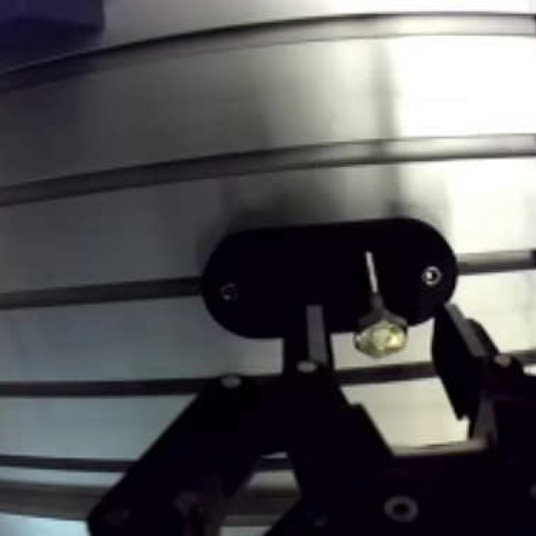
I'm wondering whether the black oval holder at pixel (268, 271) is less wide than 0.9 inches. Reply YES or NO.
NO
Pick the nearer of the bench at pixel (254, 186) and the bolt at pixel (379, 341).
The bolt
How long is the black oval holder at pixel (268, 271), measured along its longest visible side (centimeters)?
Approx. 10.5 centimeters
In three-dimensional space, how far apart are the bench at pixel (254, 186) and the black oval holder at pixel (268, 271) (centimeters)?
Approx. 3.4 centimeters
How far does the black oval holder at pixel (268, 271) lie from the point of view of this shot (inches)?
Approx. 8.6 inches
